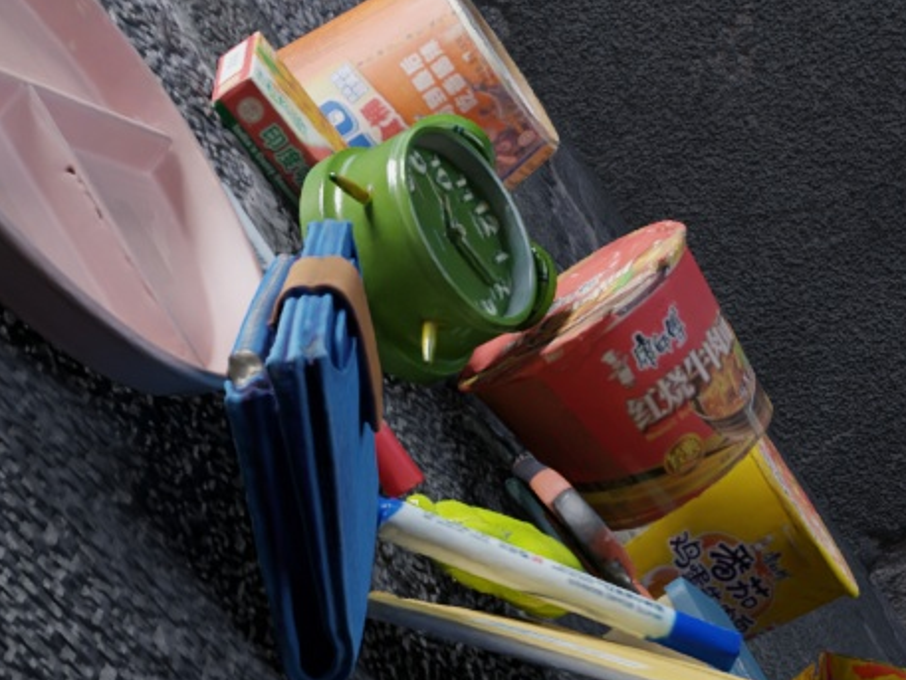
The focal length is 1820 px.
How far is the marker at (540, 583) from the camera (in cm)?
67.4
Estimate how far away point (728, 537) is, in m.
1.020
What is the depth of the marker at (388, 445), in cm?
71.4
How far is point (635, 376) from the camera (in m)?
0.866
